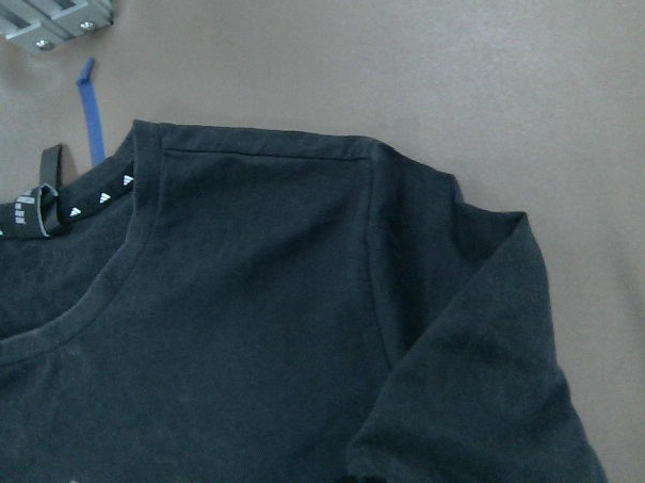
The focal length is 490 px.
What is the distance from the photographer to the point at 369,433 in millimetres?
198

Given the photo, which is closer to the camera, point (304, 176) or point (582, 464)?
point (582, 464)

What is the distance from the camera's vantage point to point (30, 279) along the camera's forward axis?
0.983 ft

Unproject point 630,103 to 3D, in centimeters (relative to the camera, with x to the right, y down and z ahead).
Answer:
(14.8, -6.6, 23.7)

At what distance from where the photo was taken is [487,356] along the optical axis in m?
0.214

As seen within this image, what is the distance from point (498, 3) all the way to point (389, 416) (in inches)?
8.40

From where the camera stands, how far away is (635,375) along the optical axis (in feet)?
0.727

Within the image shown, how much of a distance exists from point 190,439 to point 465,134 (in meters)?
0.216

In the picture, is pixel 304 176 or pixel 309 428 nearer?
pixel 309 428

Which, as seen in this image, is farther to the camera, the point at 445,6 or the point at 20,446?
the point at 20,446

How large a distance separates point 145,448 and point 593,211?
261 mm

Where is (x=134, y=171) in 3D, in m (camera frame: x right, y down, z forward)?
(-0.109, -0.041, 0.286)

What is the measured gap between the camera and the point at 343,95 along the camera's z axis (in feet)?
0.890

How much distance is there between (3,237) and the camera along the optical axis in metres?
0.310

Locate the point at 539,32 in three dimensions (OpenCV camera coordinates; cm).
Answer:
(11.0, -10.6, 25.1)

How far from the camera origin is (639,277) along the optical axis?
0.227 meters

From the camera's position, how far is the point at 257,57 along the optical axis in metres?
0.286

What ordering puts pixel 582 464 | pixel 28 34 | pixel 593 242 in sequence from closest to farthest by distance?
pixel 582 464, pixel 593 242, pixel 28 34

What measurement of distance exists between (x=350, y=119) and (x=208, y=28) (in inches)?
4.25

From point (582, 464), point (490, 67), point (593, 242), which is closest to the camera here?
point (582, 464)

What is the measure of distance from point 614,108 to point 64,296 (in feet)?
1.033

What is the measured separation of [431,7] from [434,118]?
6.2 cm

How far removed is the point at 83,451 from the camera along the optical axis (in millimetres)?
276
